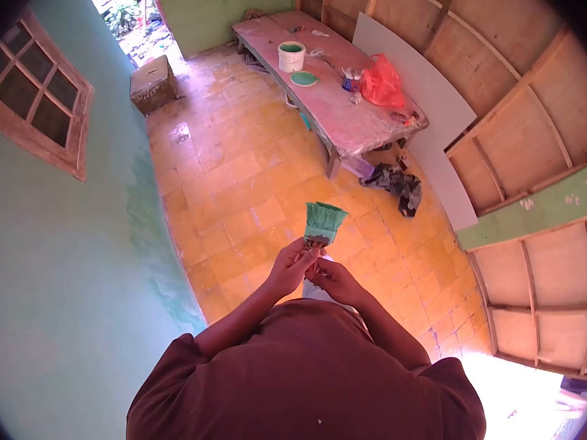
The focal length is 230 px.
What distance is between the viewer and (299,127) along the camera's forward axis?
1.706 meters

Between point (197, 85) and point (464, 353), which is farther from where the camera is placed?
point (197, 85)

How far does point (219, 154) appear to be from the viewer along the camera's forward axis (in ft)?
5.466

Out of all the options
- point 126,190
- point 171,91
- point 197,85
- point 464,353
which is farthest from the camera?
point 197,85

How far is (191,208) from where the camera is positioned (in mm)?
1544

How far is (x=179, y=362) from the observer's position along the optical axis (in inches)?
10.56

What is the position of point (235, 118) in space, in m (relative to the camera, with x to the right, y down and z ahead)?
(-0.492, -0.874, 1.752)

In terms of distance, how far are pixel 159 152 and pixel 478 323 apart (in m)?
3.229

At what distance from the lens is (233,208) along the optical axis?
61.32 inches

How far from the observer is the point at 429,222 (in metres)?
1.541

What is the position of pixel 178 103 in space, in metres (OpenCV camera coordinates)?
(-1.124, -1.179, 1.808)

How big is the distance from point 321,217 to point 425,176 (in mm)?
1722

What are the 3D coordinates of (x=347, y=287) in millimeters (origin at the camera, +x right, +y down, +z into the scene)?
(103, 129, 410)

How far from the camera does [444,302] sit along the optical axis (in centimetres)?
138.4

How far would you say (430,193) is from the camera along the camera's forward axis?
1.605 metres

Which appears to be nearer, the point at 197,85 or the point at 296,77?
the point at 296,77

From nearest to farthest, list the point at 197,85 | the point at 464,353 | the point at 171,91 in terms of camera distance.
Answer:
the point at 464,353 < the point at 171,91 < the point at 197,85

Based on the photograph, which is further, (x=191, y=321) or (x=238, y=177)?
(x=238, y=177)

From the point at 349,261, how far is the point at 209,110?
1726 mm

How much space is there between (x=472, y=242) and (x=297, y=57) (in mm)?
1836

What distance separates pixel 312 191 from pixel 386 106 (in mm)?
802

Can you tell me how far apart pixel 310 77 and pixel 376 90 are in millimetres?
458

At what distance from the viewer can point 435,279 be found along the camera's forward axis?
4.734ft
